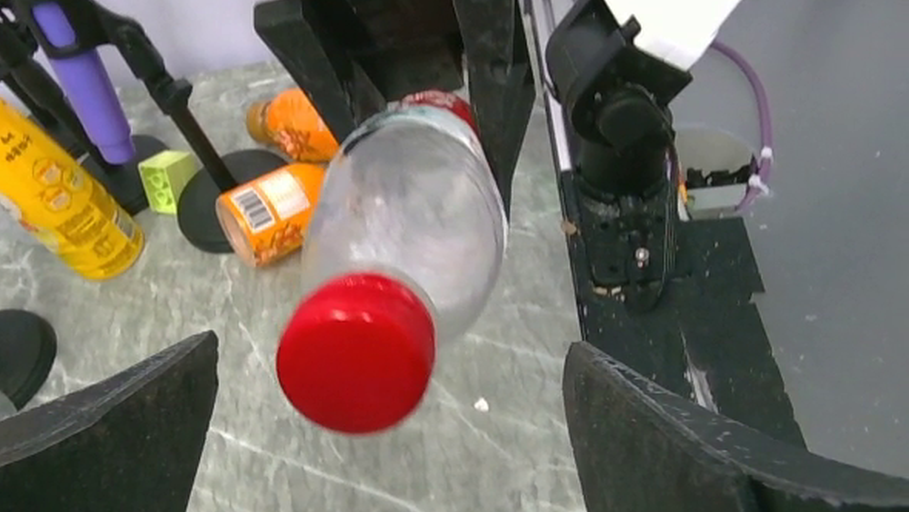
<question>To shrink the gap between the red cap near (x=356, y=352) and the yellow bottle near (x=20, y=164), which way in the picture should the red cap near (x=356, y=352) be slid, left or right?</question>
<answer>left</answer>
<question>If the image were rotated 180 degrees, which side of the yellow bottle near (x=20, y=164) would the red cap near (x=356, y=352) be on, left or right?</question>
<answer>left</answer>
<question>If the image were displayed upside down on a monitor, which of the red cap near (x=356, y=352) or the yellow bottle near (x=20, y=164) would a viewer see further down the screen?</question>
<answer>the yellow bottle</answer>
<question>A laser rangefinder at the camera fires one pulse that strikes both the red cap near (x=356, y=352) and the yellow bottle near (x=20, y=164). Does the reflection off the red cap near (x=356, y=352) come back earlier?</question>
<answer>yes</answer>
